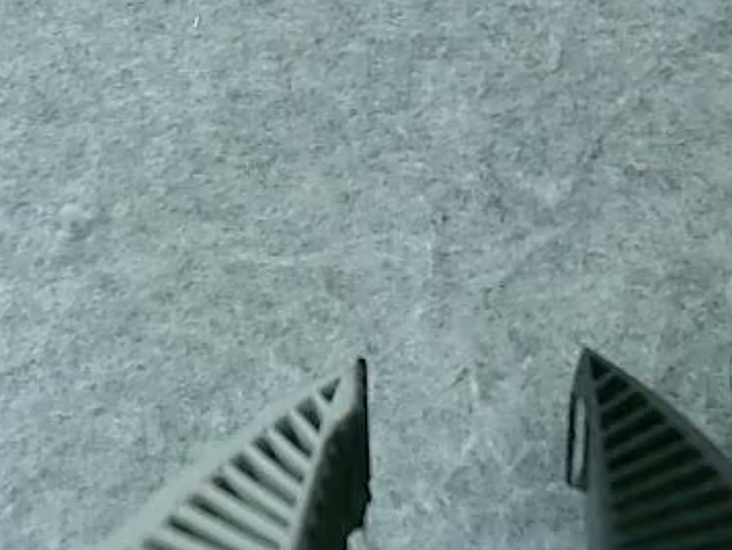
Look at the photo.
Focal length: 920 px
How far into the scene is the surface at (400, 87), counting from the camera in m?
about 0.256 meters

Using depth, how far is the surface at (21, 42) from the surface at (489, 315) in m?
about 0.170 meters

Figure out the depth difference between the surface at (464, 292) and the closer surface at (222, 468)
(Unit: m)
about 0.118 meters

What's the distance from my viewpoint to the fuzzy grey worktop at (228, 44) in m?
about 0.275 meters

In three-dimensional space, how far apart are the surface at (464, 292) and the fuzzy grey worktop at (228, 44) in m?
about 0.109 meters

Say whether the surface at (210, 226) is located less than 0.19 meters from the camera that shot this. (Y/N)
N

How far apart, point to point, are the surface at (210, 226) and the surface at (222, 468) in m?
about 0.149 meters

